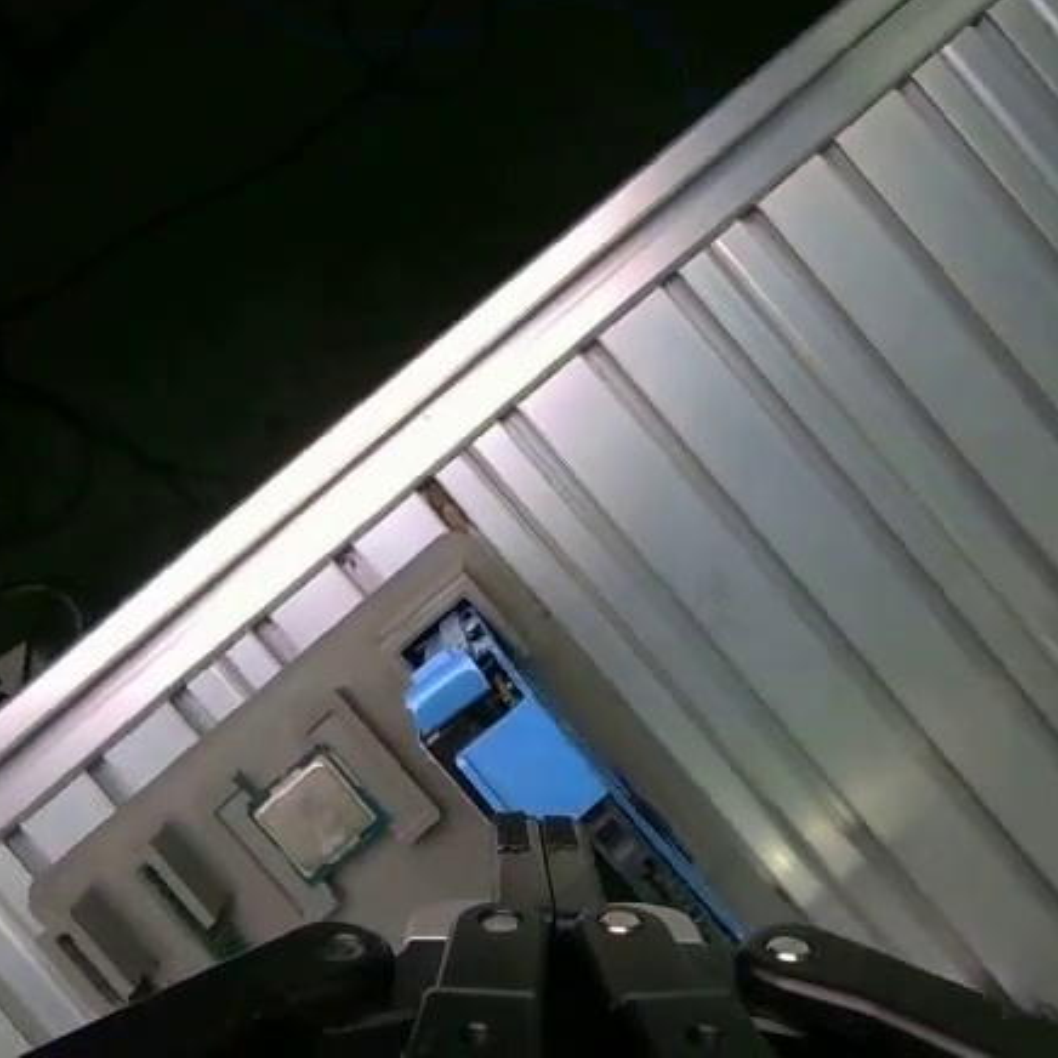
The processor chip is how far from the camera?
About 33.2 cm.

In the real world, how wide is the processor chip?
About 3.4 cm.

